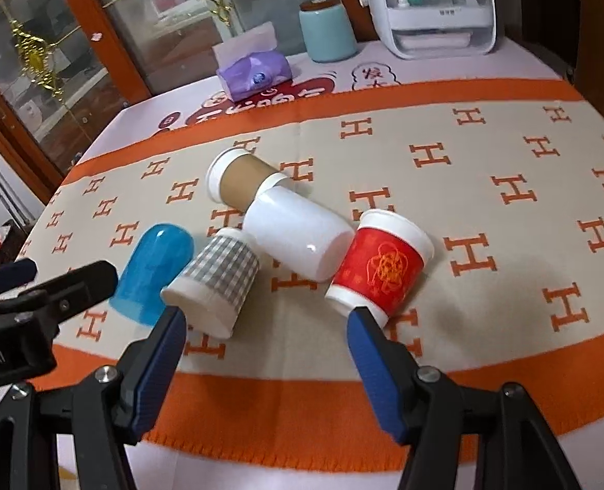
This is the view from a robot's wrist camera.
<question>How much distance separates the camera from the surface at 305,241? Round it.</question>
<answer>26 centimetres</answer>
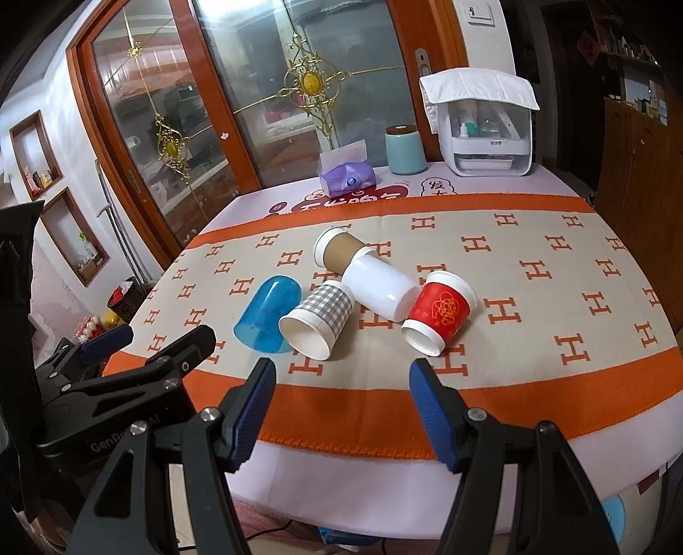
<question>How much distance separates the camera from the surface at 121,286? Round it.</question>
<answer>113 centimetres</answer>
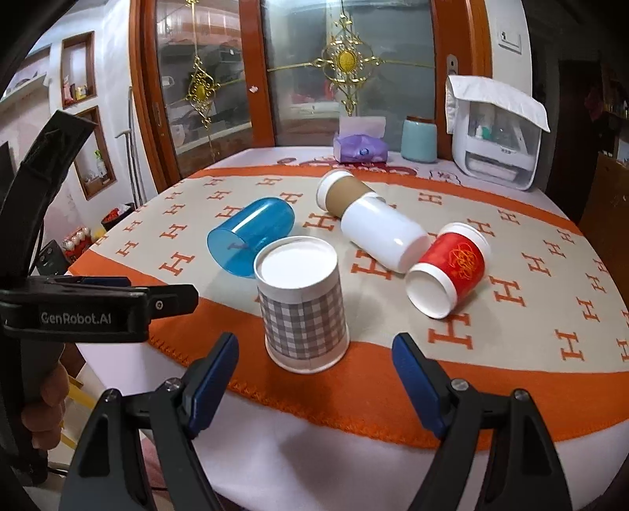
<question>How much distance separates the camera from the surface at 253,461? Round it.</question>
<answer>12 centimetres</answer>
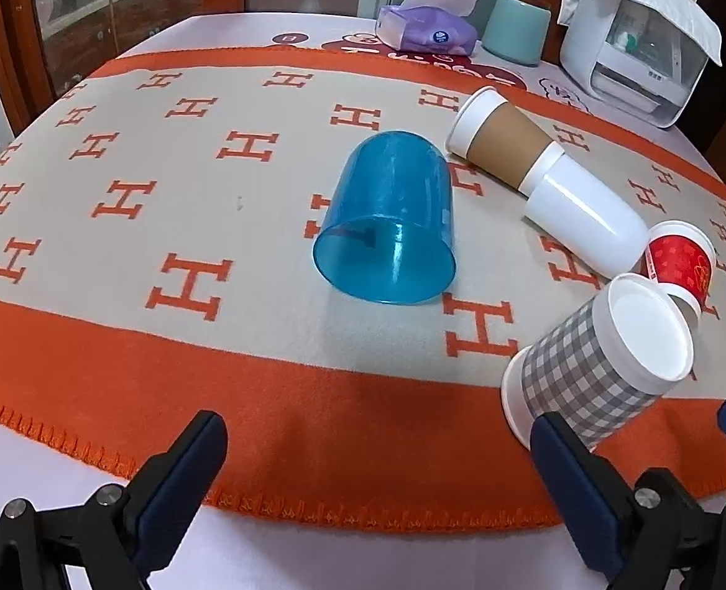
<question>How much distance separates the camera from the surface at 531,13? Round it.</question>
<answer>47 centimetres</answer>
